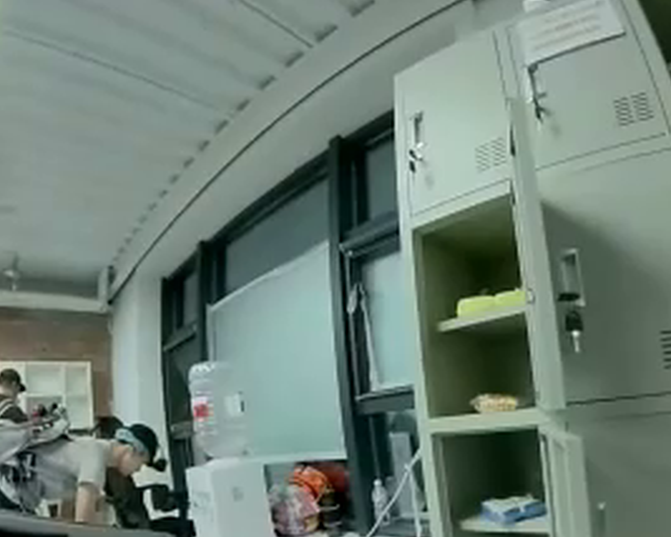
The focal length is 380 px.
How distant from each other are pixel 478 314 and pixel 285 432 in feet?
6.211

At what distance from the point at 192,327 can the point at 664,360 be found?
346.5 centimetres

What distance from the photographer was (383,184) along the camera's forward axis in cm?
214.1

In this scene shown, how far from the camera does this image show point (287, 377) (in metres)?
2.325

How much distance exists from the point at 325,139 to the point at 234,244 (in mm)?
1317

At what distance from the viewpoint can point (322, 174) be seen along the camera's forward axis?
98.24 inches

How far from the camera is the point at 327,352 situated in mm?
2071

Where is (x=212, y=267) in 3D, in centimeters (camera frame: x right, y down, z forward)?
(-103.3, -3.6, 347.0)

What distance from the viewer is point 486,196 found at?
2.357 ft

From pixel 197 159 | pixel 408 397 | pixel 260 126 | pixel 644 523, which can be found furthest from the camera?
pixel 197 159

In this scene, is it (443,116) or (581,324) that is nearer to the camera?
(581,324)

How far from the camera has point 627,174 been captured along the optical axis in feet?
1.711

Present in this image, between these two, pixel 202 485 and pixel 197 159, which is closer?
pixel 202 485

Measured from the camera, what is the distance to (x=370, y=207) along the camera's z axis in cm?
216.6

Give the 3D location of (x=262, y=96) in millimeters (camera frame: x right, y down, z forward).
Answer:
(-452, -992, 2384)

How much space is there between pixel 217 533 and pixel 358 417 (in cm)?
82.9

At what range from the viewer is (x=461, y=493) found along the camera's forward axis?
2.204ft
